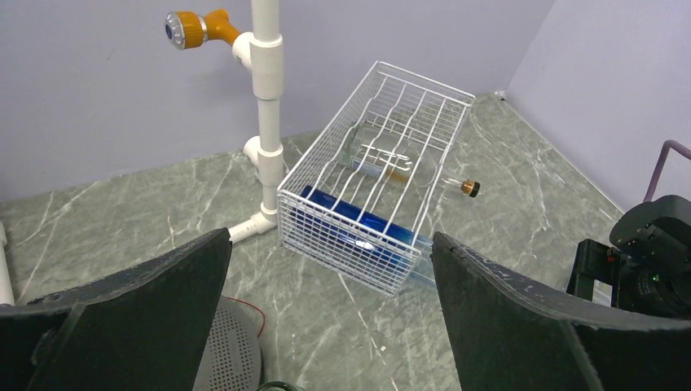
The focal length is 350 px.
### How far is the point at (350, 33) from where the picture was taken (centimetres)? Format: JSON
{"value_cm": 62.9}

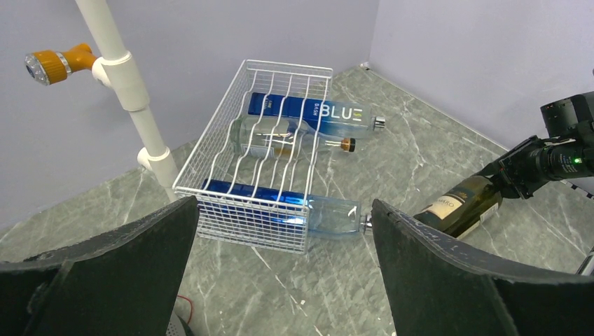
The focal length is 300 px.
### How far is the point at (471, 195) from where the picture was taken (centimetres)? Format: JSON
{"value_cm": 51.0}

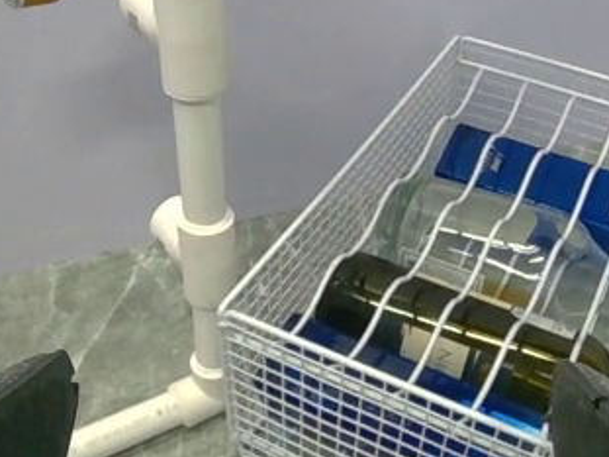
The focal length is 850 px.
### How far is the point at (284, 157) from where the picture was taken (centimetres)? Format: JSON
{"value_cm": 75.1}

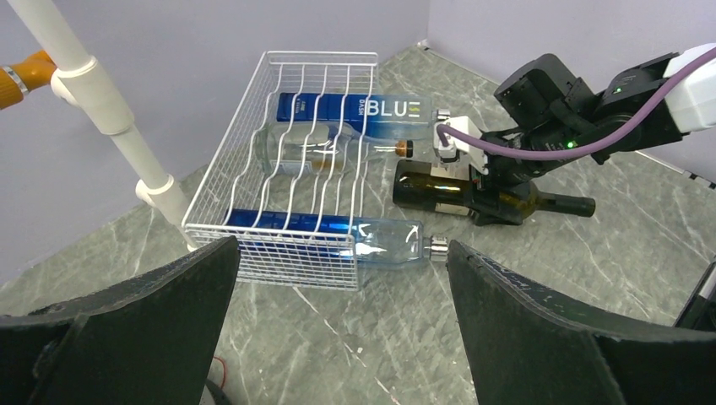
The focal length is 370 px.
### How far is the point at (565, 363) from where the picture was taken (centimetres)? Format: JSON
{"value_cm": 6.7}

